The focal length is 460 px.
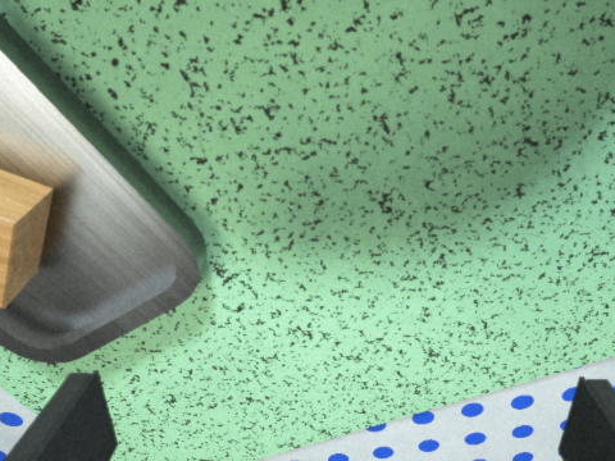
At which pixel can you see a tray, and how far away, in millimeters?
(85, 227), 141 millimeters

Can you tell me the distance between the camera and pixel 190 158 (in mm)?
131

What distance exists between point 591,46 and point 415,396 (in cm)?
13.8

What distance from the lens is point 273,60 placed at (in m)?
0.116

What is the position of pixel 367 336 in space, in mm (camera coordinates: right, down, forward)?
(22, 39, 166)

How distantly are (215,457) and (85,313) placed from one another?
3.75 inches

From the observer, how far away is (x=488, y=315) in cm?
15.9

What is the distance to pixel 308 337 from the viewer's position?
0.550ft

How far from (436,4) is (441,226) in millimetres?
63

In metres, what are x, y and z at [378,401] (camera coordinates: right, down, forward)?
(0.029, 0.070, 0.186)

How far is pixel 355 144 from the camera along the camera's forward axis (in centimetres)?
12.7

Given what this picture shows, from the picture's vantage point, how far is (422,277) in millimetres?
151

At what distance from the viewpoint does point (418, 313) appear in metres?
0.160

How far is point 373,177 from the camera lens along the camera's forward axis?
0.434ft
